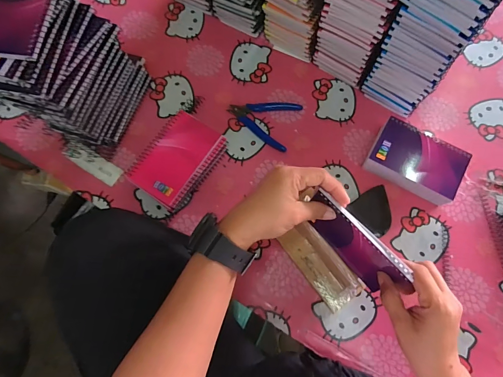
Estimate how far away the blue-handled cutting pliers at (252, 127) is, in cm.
51.8
